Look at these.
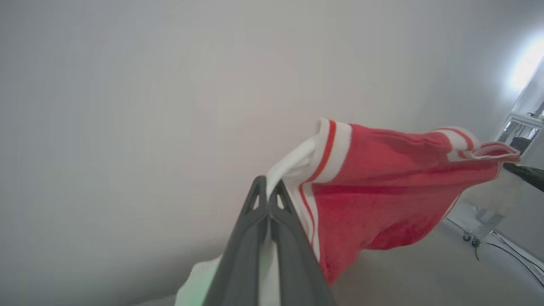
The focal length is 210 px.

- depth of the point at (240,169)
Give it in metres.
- 0.367 metres
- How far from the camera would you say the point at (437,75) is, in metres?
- 0.499 metres
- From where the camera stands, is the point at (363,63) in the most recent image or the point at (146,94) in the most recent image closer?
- the point at (146,94) in the most recent image
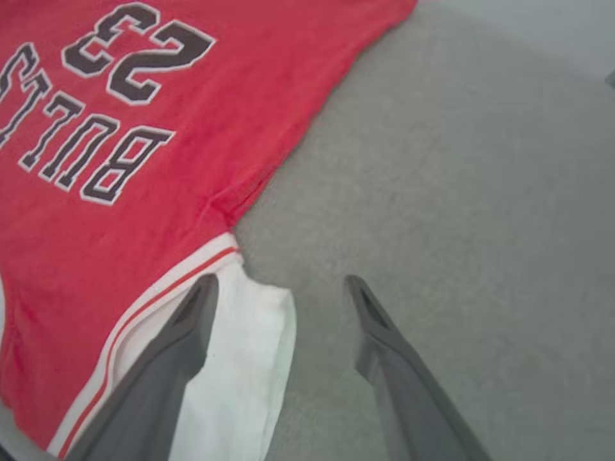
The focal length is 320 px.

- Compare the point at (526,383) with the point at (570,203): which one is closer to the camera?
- the point at (526,383)
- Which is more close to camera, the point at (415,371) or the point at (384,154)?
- the point at (415,371)
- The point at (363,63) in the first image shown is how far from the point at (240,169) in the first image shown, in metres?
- 0.300 metres
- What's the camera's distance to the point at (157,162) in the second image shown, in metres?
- 0.205 metres
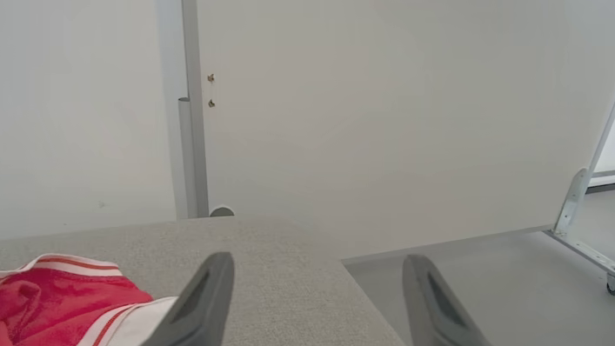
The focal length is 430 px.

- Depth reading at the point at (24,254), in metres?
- 0.398 metres
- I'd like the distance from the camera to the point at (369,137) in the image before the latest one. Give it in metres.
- 0.232 metres
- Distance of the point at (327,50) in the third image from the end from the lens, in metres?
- 0.340 metres
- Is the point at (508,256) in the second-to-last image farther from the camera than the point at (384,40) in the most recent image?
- no
